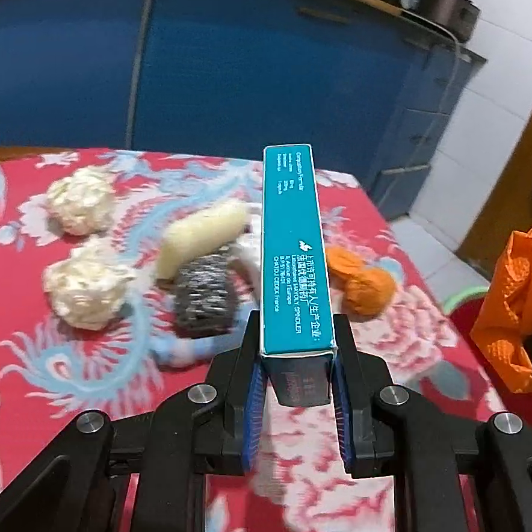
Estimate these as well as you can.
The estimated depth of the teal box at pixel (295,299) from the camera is 9.7cm.
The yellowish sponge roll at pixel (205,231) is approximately 3.0cm in width.
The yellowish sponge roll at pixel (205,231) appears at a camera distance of 24.7cm.
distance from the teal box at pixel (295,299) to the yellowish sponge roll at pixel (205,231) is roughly 16.5cm
